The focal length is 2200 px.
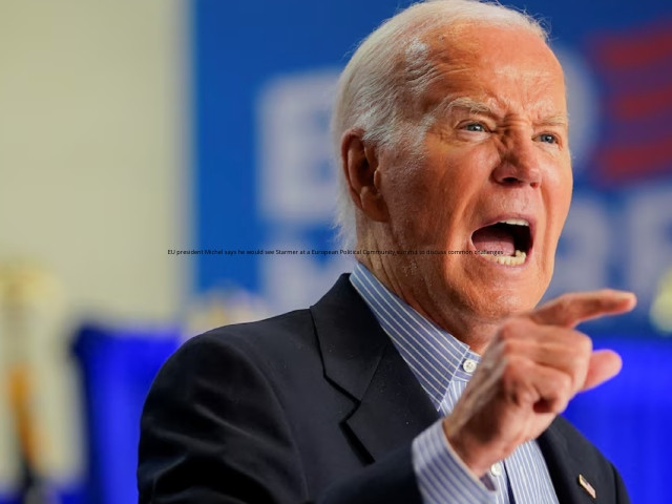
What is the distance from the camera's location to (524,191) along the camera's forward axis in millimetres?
4094

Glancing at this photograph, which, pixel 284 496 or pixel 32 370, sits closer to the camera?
pixel 284 496

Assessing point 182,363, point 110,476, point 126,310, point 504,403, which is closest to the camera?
point 504,403

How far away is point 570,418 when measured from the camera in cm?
734

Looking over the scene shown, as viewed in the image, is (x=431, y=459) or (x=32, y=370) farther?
(x=32, y=370)

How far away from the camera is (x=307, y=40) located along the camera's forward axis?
12047 millimetres

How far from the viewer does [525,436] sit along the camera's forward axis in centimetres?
289

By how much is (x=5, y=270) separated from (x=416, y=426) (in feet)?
27.5

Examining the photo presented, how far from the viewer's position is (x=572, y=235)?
10.1 meters

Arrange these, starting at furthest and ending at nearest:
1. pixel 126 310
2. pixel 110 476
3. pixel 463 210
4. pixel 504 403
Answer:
pixel 126 310, pixel 110 476, pixel 463 210, pixel 504 403

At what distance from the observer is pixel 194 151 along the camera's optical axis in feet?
42.3

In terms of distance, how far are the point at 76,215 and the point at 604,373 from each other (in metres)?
11.7

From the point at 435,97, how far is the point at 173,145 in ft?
32.9

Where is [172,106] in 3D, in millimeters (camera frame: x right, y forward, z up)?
(-1067, 14352, 950)

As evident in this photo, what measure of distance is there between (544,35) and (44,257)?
979cm

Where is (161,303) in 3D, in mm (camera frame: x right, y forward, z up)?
(-1143, 14367, -340)

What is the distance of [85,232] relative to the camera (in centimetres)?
1444

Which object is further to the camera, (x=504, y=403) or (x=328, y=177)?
(x=328, y=177)

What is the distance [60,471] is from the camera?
1433 centimetres

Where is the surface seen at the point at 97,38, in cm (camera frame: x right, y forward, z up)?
(-160, 1474, 143)

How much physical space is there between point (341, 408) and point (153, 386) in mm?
310

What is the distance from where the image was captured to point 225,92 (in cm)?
1256

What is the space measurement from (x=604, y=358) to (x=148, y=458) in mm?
846
